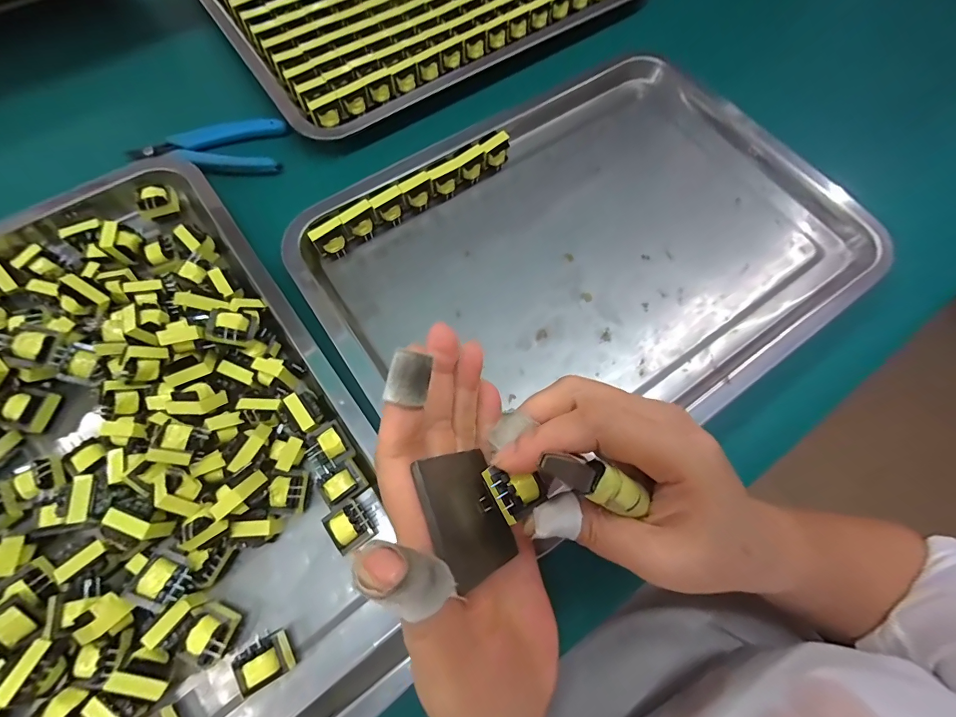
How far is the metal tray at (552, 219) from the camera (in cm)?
30.2
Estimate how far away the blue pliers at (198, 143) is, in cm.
31.6
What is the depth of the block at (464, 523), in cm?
16.4
